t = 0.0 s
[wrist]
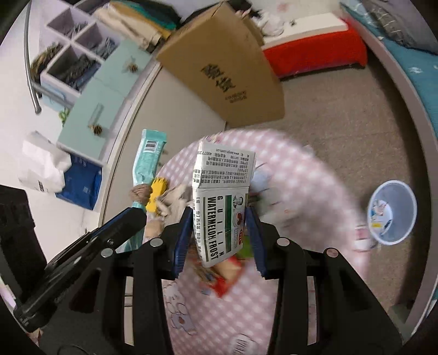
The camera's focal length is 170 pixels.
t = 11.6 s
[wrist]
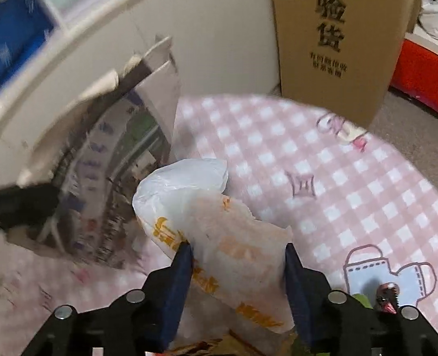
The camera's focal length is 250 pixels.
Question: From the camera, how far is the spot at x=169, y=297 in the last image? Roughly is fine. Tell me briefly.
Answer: About 80 millimetres.

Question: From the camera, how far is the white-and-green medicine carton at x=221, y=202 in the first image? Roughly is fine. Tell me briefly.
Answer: Estimated at 99 millimetres.

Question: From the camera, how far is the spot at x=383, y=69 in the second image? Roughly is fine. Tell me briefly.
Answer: Somewhere near 649 millimetres.

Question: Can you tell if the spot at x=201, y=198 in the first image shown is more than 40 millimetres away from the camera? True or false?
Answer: true

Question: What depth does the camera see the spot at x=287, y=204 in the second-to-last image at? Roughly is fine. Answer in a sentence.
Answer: The depth is 229 millimetres.

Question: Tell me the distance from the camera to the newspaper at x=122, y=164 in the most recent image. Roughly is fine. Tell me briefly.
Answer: About 147 millimetres from the camera.

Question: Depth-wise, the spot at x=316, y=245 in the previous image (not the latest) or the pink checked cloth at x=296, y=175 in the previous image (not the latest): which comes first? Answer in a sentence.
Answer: That's the spot at x=316, y=245 in the previous image (not the latest).

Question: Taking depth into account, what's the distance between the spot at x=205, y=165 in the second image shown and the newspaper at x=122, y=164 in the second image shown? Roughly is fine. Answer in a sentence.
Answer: It's about 52 millimetres.

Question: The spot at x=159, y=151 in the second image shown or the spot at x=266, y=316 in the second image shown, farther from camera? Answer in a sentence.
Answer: The spot at x=159, y=151 in the second image shown lies farther out.

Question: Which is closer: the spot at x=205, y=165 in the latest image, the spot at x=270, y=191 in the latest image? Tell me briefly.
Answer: The spot at x=205, y=165 in the latest image.

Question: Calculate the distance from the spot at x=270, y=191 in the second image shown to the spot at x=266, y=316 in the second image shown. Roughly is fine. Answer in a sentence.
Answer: The distance is about 122 millimetres.

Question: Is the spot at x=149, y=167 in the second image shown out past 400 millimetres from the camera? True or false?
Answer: false

